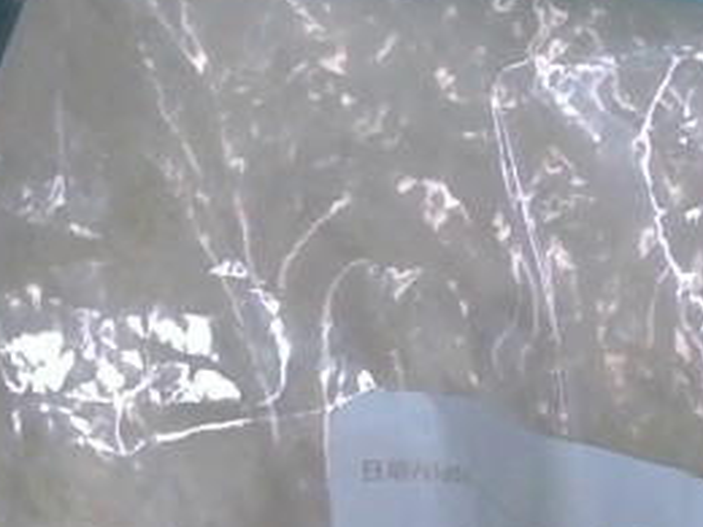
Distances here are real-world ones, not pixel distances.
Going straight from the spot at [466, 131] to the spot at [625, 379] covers 2 inches.
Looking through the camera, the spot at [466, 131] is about 9 inches away.
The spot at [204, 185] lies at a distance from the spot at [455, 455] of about 3 inches.
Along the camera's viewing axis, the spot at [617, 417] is 8 inches out.
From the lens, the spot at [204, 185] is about 9 inches away.
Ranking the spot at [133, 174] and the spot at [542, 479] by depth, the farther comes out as the spot at [133, 174].
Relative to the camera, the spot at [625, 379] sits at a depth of 8 inches.
